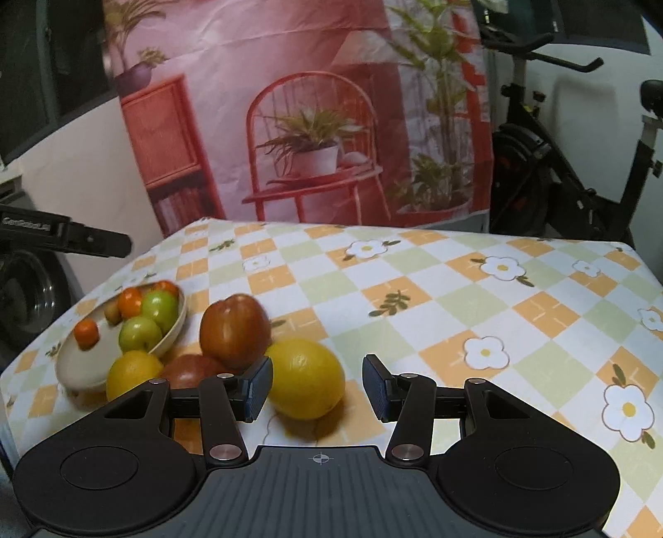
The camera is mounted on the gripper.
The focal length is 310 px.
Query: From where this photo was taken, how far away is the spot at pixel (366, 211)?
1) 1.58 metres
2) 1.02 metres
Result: 2)
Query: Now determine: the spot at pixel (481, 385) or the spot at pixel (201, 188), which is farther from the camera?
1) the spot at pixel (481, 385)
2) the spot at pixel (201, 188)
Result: 2)
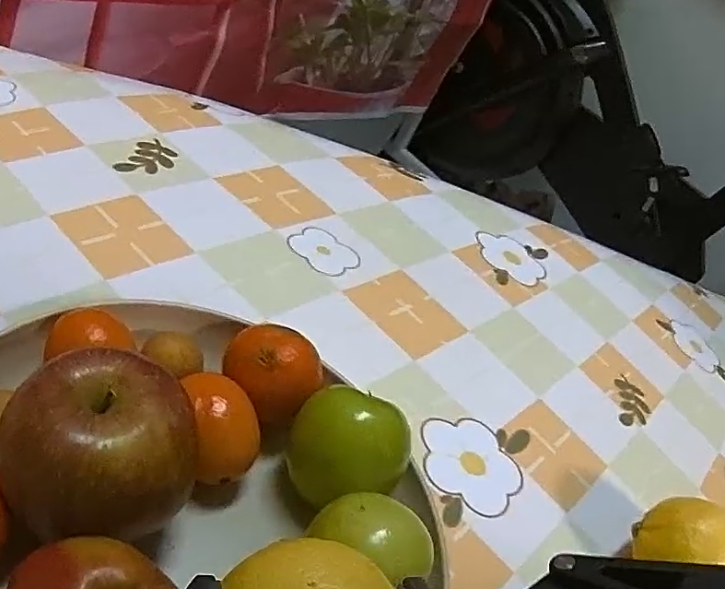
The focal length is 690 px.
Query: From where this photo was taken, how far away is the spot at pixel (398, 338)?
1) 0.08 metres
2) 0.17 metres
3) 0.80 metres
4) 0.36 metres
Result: 4)
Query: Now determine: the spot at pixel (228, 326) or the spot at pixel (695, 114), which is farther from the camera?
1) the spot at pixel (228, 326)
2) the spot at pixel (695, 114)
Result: 2)
